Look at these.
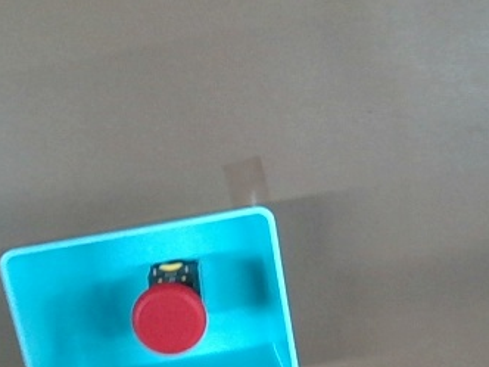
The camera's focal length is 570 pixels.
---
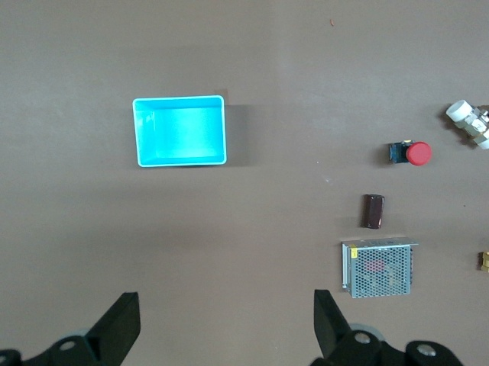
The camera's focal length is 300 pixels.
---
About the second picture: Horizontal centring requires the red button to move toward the left.
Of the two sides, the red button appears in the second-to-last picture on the left.
